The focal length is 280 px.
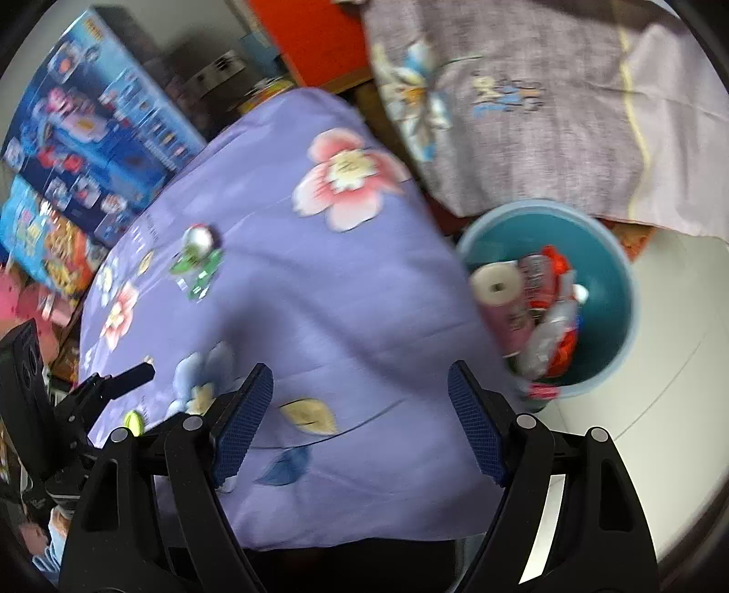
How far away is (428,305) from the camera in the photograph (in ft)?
0.696

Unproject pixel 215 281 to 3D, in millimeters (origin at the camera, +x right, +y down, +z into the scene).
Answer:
(-186, -15, 327)

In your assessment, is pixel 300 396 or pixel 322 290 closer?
pixel 300 396

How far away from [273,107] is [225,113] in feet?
1.379

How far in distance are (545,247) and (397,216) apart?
23.5 centimetres

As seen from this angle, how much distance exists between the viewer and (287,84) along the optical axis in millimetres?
568

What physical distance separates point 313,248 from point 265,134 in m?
0.293

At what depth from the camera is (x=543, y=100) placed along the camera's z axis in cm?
27.1

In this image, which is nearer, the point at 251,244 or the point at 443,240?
the point at 443,240

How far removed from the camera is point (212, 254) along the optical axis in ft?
1.104

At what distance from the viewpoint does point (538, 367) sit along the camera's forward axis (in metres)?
0.227

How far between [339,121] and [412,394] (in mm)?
352

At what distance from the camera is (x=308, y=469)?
0.629 ft

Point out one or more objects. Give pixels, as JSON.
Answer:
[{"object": "teal bin", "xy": [606, 256]}]

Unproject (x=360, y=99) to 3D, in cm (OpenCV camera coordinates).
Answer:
(0.0, -40.0, 47.8)

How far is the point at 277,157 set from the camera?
0.366 meters

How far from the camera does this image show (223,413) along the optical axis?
0.077 metres

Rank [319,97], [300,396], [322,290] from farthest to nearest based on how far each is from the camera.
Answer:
[319,97] → [322,290] → [300,396]
